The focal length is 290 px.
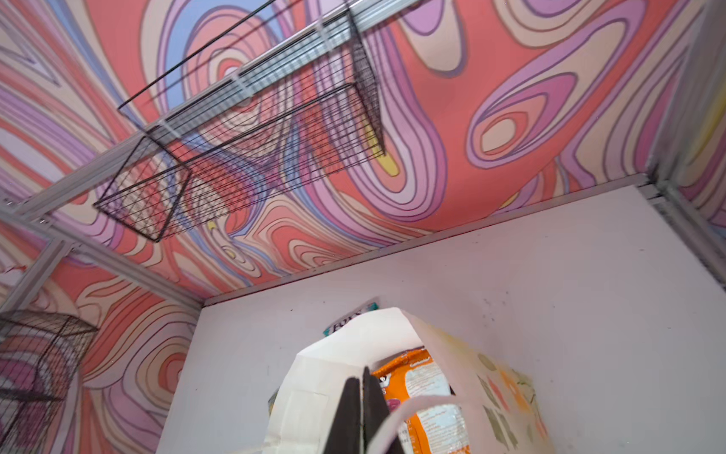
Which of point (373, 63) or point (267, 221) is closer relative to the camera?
point (373, 63)

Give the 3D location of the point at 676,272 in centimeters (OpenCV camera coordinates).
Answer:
(47.5, 6.5, 44.3)

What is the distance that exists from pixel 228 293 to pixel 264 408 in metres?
0.39

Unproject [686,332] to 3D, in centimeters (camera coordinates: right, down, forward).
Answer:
(44.6, 13.6, 40.3)

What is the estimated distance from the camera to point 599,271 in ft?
1.59

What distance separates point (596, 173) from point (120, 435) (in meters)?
1.18

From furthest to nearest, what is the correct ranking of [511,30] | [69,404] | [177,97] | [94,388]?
[94,388]
[69,404]
[177,97]
[511,30]

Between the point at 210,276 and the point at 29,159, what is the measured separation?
0.44m

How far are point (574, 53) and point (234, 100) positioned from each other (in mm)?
491

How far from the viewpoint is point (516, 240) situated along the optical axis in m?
0.57

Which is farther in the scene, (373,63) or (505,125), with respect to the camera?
(505,125)

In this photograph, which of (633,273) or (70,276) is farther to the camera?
(70,276)

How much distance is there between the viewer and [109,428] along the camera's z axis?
651mm

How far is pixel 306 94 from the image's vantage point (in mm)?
456

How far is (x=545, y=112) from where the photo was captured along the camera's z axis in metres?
0.48

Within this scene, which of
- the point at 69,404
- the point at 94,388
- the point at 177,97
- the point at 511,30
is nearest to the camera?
the point at 511,30

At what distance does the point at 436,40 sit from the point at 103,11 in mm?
452

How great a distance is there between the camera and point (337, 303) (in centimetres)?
67.7

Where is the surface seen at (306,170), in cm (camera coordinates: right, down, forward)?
(-11.5, -10.4, 56.8)

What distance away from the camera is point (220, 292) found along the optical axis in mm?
891

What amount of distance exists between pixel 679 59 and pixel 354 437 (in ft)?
2.09

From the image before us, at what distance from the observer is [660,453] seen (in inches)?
13.95

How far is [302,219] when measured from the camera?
2.190 ft
